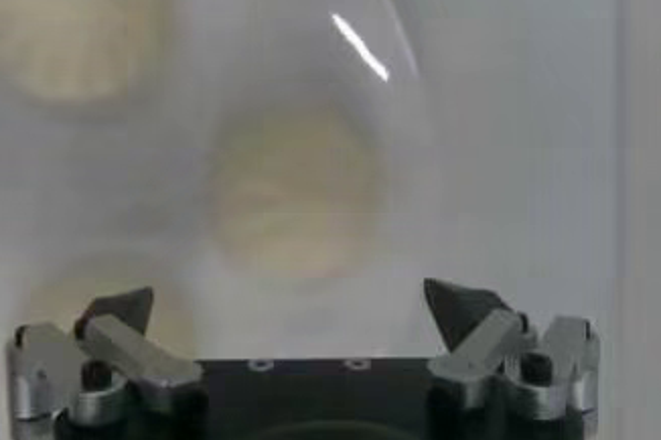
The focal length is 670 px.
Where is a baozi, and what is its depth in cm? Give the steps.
Pixel: (295, 193)
Edges: (296, 112), (296, 278)
Apparent span = 278 − 112 = 166 px
Real span ≈ 7.7 cm
Distance = focal length × real span / apparent span = 670 × 7.7 / 166 = 31.1 cm
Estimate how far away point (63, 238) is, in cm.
27.4
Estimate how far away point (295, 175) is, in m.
0.31
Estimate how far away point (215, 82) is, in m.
0.30
